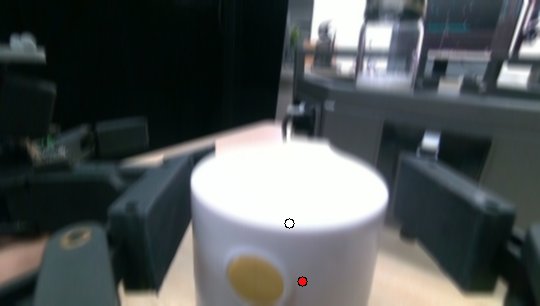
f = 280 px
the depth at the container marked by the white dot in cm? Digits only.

8.3

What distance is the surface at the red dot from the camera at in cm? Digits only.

8.4

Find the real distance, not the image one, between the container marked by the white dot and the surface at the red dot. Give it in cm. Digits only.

1.8

